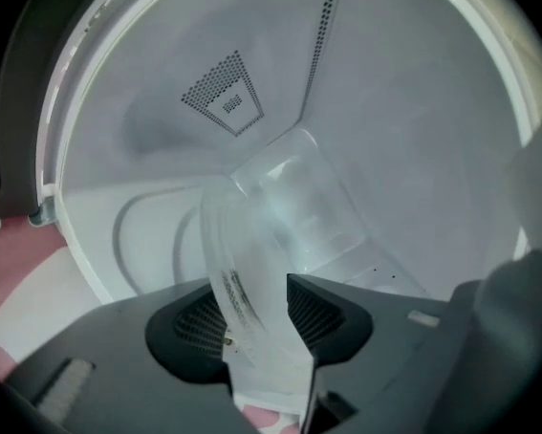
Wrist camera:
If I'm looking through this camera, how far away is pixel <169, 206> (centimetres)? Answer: 11.3
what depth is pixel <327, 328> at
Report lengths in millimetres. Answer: 59
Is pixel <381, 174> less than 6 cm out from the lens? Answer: no
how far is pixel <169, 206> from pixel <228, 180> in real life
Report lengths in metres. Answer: 0.154
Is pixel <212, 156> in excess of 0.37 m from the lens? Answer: no
